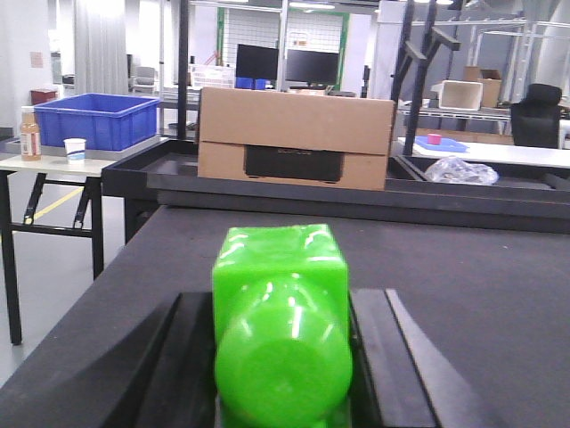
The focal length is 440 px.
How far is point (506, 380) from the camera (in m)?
0.54
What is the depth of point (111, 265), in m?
0.76
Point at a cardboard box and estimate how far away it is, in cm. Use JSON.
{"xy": [260, 135], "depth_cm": 103.5}
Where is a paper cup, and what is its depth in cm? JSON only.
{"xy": [74, 144], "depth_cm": 150.1}
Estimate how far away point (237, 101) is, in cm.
102.0
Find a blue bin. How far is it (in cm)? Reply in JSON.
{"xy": [113, 122], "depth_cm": 157.1}
